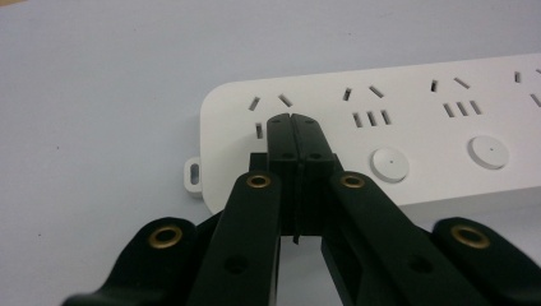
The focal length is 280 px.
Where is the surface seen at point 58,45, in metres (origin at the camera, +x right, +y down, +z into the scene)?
(-0.144, -0.073, 0.185)

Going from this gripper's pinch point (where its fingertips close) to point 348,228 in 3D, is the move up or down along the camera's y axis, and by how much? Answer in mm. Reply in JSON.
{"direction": "down", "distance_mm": 22}

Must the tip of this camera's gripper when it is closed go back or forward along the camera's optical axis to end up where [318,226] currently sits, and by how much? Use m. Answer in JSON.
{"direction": "back", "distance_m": 0.023}

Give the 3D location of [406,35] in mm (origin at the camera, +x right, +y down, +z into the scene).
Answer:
(94, -82, 191)

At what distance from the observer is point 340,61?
0.178 meters

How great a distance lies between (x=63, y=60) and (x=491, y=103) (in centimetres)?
24.4

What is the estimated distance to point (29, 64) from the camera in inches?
6.95

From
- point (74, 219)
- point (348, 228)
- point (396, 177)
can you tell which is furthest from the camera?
point (74, 219)

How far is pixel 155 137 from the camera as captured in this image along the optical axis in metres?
0.150

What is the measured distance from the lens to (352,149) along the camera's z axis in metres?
0.112

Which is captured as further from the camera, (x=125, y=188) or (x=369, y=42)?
(x=369, y=42)

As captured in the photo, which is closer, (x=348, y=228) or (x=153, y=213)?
(x=348, y=228)

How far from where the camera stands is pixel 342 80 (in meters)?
0.130

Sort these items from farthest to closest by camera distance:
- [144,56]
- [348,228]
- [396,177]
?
[144,56] > [396,177] > [348,228]

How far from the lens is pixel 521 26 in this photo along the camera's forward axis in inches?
7.74

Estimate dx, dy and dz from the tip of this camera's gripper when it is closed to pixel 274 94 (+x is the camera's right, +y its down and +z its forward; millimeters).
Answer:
(-3, -22, 18)

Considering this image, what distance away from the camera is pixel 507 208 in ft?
0.425

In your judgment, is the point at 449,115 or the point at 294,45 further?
the point at 294,45

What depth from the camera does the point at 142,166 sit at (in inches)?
5.56

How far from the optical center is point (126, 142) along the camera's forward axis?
148mm

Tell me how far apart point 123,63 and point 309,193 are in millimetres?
160

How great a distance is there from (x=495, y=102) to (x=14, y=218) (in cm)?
22.8

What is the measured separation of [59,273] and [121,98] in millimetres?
95

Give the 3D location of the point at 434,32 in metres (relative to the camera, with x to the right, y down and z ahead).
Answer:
(0.115, -0.085, 0.193)

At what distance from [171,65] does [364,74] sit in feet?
0.387

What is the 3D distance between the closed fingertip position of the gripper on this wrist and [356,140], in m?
0.031
